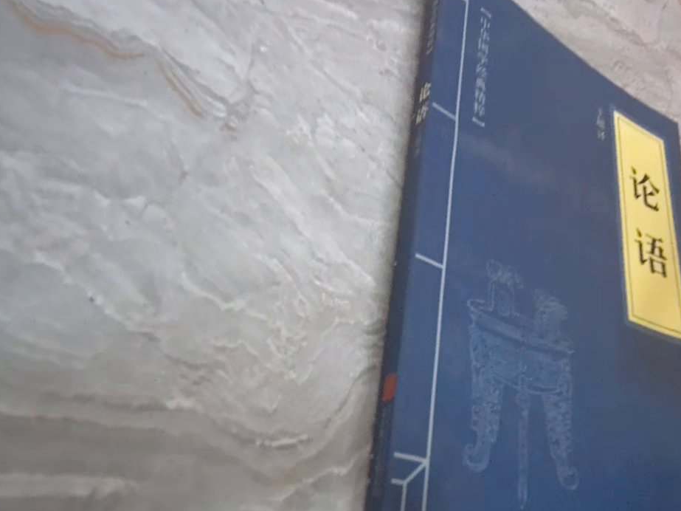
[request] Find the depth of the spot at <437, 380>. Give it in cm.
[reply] 12
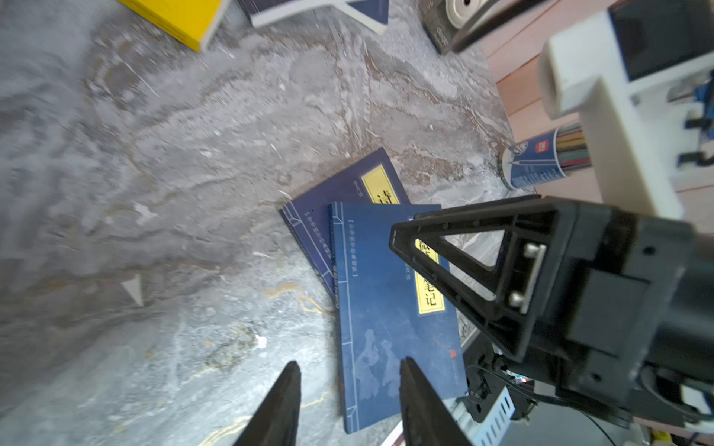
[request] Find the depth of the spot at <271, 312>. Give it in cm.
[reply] 20
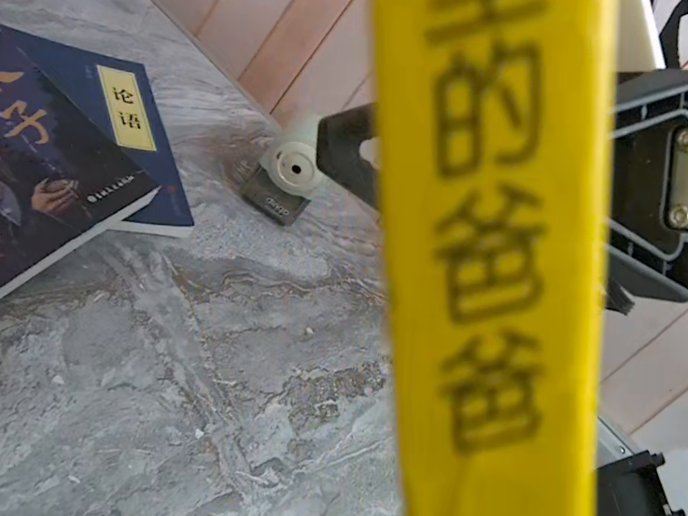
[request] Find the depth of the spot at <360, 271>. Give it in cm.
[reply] 65
